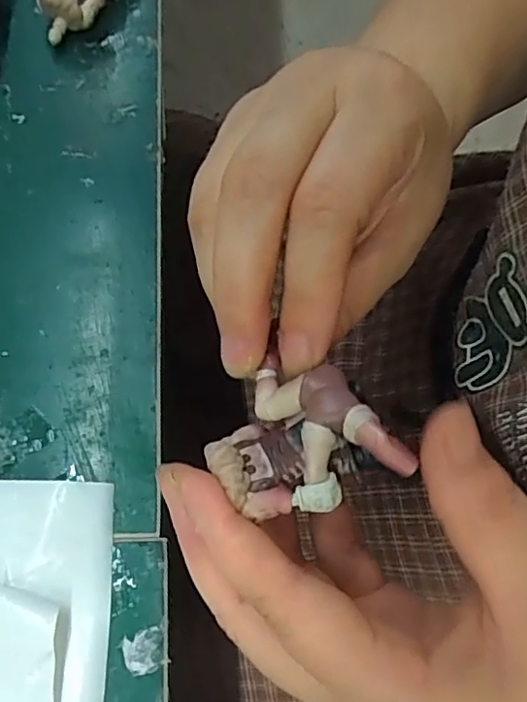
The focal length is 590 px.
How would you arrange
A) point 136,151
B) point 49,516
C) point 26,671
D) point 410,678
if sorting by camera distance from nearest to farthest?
point 410,678 < point 26,671 < point 49,516 < point 136,151

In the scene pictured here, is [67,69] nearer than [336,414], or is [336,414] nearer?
[336,414]

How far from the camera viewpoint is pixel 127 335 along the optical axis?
270 millimetres

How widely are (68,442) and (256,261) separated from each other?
5.42 inches

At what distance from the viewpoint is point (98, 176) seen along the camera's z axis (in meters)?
0.30

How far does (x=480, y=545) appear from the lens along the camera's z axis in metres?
0.14

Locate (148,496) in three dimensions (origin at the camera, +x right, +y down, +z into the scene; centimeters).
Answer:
(-5.0, 6.2, 24.1)

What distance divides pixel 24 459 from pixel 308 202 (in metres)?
0.17

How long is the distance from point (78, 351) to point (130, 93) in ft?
0.48

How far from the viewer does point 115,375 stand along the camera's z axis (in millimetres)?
263

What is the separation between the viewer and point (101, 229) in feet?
0.96

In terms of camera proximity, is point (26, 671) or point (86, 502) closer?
point (26, 671)

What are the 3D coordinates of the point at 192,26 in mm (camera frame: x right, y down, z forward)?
(-159, -675, 1346)

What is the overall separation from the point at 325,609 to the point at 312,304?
0.08 metres

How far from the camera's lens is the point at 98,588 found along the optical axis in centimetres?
22.3

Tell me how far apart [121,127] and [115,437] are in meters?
0.16

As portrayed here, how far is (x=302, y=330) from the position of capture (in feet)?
0.54

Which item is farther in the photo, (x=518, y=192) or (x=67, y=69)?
(x=67, y=69)

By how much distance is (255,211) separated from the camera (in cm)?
15.4

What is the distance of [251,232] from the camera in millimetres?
156

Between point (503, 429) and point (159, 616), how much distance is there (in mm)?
160

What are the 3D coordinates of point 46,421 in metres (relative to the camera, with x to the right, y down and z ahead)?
(-0.097, 0.032, 0.251)

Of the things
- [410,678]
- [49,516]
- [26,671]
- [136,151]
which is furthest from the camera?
[136,151]
